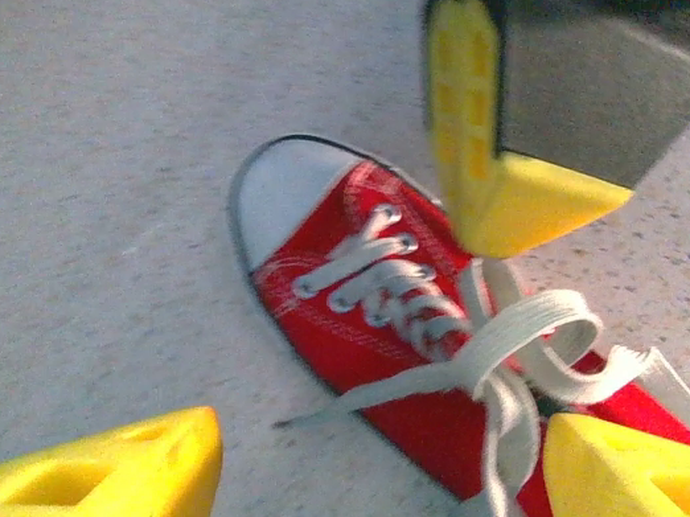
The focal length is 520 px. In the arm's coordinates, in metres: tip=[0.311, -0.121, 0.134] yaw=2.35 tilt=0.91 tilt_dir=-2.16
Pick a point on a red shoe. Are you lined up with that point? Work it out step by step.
Red shoe: pixel (431, 339)
Spot straight below the gripper: (448, 457)
Error right in the picture ≈ -0.001 m
Error up in the picture ≈ 0.036 m
Picture right, in the arm's axes = (cos(yaw), sin(yaw)) = (cos(2.35), sin(2.35)) = (-0.703, 0.711)
Picture up, in the arm's axes = (-sin(yaw), cos(yaw)) = (-0.711, -0.703)
Move = error right * picture right + error up * picture up = -0.001 * (-0.703, 0.711) + 0.036 * (-0.711, -0.703) = (-0.025, -0.026) m
Goal = tip + move = (0.311, -0.121) + (-0.025, -0.026) = (0.286, -0.147) m
Distance to move = sqrt((-0.025)^2 + (-0.026)^2) = 0.036 m
Lined up (within 0.02 m)? 0.036 >= 0.02, so no
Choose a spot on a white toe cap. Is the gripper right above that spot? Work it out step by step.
White toe cap: pixel (287, 179)
Spot straight below the gripper: (448, 457)
Error right in the picture ≈ -0.061 m
Error up in the picture ≈ 0.110 m
Picture right, in the arm's axes = (cos(yaw), sin(yaw)) = (cos(2.35), sin(2.35)) = (-0.703, 0.711)
Picture up, in the arm's axes = (-sin(yaw), cos(yaw)) = (-0.711, -0.703)
Move = error right * picture right + error up * picture up = -0.061 * (-0.703, 0.711) + 0.110 * (-0.711, -0.703) = (-0.035, -0.121) m
Goal = tip + move = (0.311, -0.121) + (-0.035, -0.121) = (0.276, -0.242) m
Distance to move = sqrt((-0.035)^2 + (-0.121)^2) = 0.126 m
Lined up (within 0.02 m)? 0.126 >= 0.02, so no
